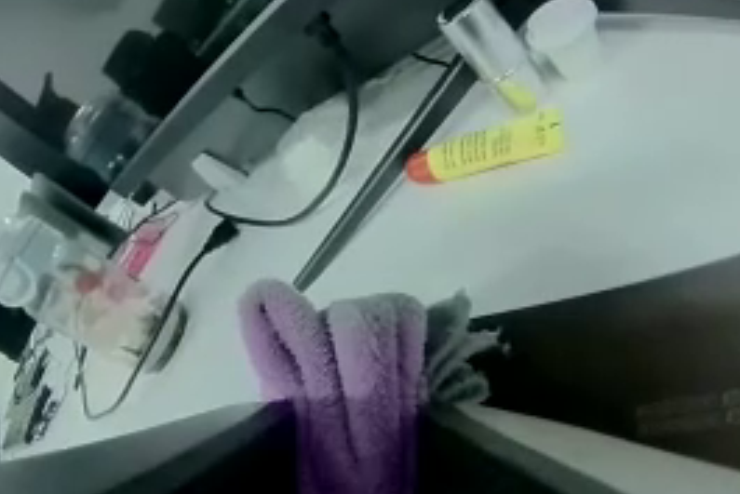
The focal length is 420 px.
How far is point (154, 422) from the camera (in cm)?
29.6
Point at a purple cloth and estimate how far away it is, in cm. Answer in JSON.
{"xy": [344, 386], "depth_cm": 10.1}
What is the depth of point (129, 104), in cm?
23.9
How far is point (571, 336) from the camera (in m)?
0.121
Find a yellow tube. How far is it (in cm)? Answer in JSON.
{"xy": [487, 149], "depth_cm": 19.0}
